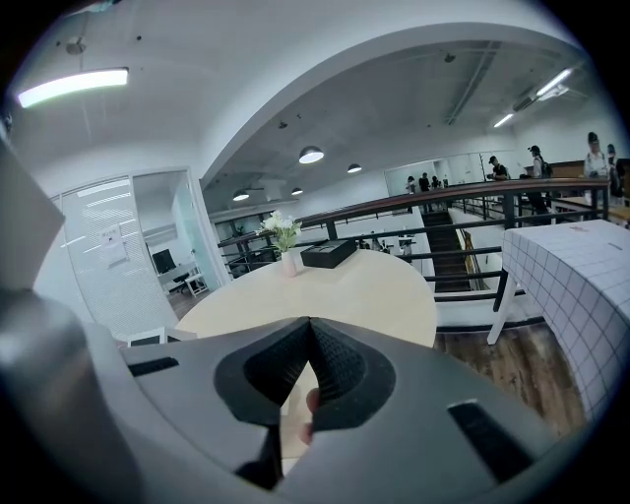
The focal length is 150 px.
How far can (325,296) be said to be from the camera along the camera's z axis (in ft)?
1.538

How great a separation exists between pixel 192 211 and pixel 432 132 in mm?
5799

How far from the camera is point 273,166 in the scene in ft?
13.703

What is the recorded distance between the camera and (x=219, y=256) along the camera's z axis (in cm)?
195.3

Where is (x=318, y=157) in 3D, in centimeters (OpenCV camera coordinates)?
(8.9, -158.1, 237.7)

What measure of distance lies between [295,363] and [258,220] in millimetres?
5384

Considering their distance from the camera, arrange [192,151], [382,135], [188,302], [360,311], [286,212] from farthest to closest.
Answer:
[286,212] → [382,135] → [188,302] → [192,151] → [360,311]

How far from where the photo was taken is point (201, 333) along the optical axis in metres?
0.389

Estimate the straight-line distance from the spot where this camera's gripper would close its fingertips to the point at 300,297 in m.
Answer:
0.413

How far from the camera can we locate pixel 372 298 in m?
0.396

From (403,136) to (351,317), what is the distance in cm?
507.7

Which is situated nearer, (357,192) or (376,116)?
(376,116)

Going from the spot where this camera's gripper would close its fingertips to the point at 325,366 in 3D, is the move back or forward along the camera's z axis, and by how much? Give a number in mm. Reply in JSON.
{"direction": "back", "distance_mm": 27}

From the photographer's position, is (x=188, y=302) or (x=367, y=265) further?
(x=188, y=302)

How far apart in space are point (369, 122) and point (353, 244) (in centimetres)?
389.9

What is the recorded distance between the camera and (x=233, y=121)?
1.074 m

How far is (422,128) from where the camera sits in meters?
2.876

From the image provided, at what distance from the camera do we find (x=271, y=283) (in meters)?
0.666

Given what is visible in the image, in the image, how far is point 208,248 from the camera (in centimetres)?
182.5

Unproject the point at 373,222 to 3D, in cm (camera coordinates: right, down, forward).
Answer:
(203.8, -84.3, 478.3)

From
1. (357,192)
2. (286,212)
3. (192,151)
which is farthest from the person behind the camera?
(286,212)

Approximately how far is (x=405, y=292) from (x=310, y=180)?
542.2 cm

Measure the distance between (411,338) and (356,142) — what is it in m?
5.109

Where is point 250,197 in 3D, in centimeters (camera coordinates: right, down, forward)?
(-191.5, -153.9, 419.9)

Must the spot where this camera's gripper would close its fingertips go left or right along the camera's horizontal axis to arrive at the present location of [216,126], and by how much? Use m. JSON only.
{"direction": "left", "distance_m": 1.118}

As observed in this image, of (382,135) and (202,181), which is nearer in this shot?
(202,181)

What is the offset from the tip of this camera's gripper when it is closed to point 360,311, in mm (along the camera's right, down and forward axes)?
(132, 115, 256)
